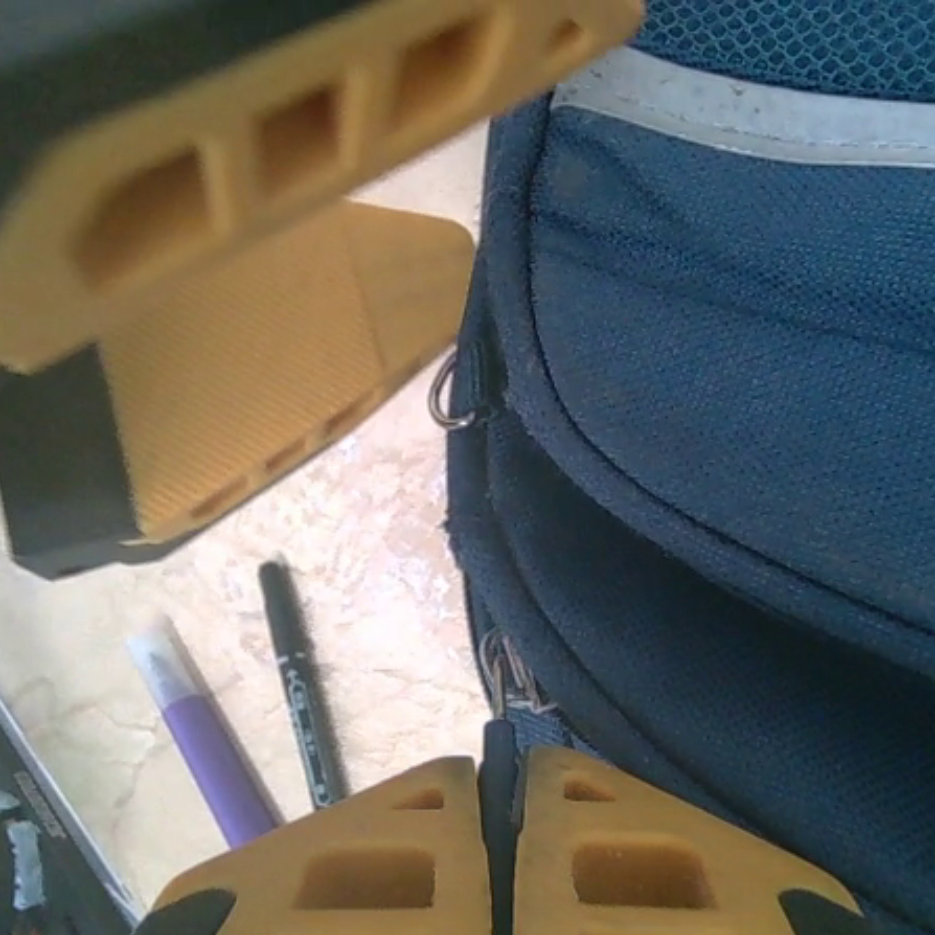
Question: Quick one: lateral offset from the jaws to the purple marker?
Answer: left 9.3 cm

Question: Still short of the purple marker after the jaws advance 8 cm straight ahead? (Y/N)
Answer: Y

Question: In this wrist-cam shot, should you move up or down to point straight at the purple marker?
Answer: down

